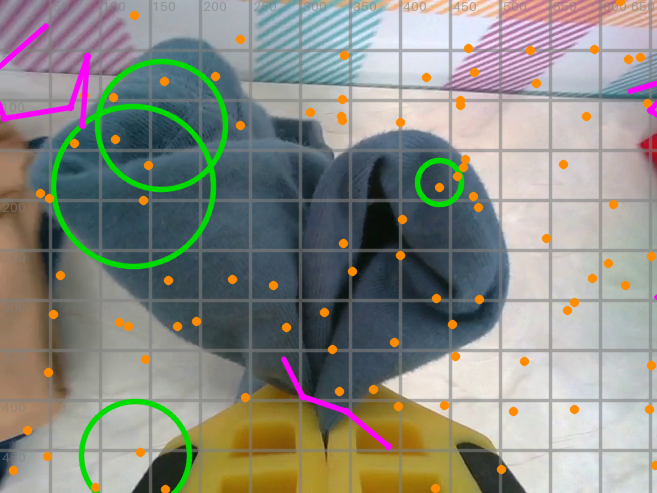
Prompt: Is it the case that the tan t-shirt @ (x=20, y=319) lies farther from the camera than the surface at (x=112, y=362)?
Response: No.

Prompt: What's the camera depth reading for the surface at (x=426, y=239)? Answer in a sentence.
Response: Measured from the camera, the surface at (x=426, y=239) is 6.8cm away.

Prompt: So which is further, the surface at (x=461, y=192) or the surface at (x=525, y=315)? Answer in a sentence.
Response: Checking the surface at (x=461, y=192) against the surface at (x=525, y=315), the farther from the camera turns out to be the surface at (x=525, y=315).

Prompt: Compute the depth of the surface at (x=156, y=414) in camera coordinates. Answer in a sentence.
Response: The camera's distance to the surface at (x=156, y=414) comes out to 27.1cm.

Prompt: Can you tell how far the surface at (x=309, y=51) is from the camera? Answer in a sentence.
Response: Measured from the camera, the surface at (x=309, y=51) is 31.2cm away.

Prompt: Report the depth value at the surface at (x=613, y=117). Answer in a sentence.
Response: The photo places the surface at (x=613, y=117) at a depth of 39.6cm.

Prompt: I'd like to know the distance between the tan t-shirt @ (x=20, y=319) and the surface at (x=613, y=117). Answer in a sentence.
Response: distance from the tan t-shirt @ (x=20, y=319) to the surface at (x=613, y=117) is roughly 51.6cm

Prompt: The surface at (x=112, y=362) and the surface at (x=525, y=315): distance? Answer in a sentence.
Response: The distance of the surface at (x=112, y=362) from the surface at (x=525, y=315) is about 32.1cm.

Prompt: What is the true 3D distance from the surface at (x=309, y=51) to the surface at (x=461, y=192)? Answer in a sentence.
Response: The distance separating the surface at (x=309, y=51) and the surface at (x=461, y=192) is roughly 28.8cm.

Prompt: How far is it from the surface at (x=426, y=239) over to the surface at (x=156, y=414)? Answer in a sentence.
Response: In the real scene, the surface at (x=426, y=239) and the surface at (x=156, y=414) are separated by 26.7cm, point to point.

